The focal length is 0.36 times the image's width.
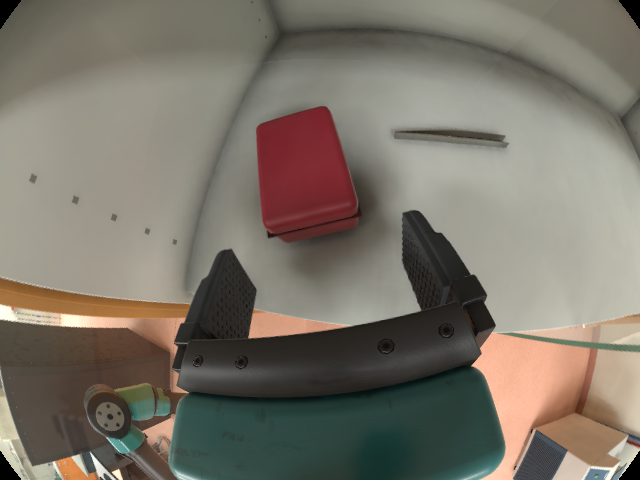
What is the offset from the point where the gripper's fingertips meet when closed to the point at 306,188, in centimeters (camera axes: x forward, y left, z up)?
(0.4, 0.8, 4.0)

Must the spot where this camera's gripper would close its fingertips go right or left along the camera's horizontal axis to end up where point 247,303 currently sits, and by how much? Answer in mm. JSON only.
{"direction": "left", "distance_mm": 43}

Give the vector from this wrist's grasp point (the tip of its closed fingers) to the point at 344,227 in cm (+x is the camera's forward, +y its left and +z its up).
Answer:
(2.8, -1.7, 1.8)

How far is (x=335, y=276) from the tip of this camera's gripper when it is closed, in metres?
0.04

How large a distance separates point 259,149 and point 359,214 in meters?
0.08

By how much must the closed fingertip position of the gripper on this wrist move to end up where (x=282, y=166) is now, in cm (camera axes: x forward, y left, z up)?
(1.1, 2.4, 5.7)

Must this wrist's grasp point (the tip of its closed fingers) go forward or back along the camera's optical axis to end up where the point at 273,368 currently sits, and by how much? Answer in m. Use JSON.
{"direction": "back", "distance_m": 0.073}

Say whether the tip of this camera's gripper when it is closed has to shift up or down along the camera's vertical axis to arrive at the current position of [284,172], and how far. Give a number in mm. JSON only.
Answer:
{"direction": "up", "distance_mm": 52}

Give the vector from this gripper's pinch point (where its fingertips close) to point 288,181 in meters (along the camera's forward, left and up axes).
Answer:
(0.007, 0.020, 0.045)

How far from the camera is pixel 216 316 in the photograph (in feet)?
0.31

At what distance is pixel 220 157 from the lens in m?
0.21

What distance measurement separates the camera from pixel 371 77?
21.1 centimetres

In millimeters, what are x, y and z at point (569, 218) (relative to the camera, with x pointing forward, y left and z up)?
(134, -252, 22)

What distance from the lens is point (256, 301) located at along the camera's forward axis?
0.17 m

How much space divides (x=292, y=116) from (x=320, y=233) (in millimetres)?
89

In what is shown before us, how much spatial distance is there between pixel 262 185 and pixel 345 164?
0.177ft

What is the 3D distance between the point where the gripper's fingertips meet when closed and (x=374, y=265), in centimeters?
4.9

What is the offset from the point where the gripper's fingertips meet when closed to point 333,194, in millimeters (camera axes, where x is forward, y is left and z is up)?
(0, -7, 35)

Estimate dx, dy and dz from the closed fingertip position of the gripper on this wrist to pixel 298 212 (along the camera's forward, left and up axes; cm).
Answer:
(0.1, 1.3, 2.5)

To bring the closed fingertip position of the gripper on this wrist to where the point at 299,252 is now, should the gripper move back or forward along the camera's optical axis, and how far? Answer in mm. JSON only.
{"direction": "forward", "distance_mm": 42}
